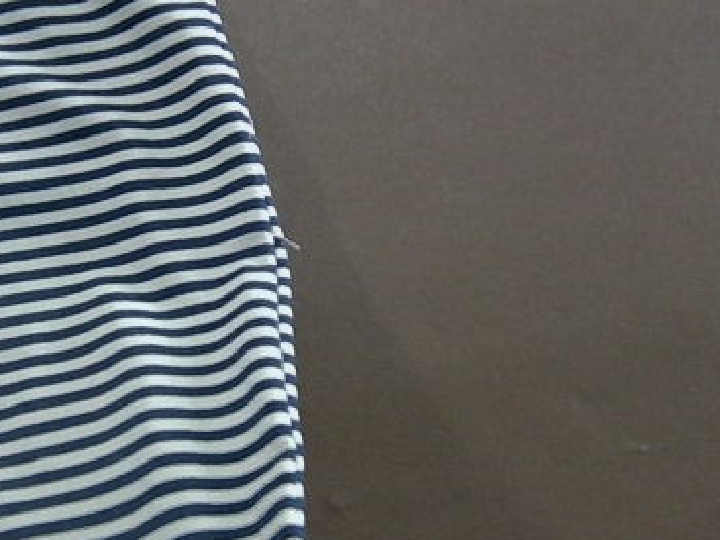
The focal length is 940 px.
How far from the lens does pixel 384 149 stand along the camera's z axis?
0.261 meters

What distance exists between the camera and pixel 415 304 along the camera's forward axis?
24.9cm

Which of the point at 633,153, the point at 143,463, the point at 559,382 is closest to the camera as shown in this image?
the point at 143,463

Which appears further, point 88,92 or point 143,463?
point 88,92

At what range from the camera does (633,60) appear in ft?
0.903

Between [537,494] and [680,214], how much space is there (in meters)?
0.085

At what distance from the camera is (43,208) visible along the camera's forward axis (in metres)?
0.244

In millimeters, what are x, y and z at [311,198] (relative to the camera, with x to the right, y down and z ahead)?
(-13, -19, 255)

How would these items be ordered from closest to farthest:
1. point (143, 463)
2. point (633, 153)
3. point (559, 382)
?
point (143, 463) → point (559, 382) → point (633, 153)

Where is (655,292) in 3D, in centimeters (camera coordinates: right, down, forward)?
(7.6, 0.6, 25.5)

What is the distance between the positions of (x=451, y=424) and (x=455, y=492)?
0.054 feet

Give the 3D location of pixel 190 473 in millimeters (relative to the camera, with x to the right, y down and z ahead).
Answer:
(-41, 49, 224)

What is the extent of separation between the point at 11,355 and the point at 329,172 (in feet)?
0.319

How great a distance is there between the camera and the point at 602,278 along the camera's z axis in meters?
0.255

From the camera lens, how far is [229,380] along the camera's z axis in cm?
23.2

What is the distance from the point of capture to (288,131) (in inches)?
10.25

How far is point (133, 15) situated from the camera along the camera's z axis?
260 millimetres

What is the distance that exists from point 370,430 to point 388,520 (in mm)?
22

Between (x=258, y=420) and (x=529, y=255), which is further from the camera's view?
(x=529, y=255)

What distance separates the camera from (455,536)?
9.16 inches

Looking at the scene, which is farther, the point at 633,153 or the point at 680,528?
the point at 633,153

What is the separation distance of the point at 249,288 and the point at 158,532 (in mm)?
64

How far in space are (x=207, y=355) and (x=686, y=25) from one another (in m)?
0.165
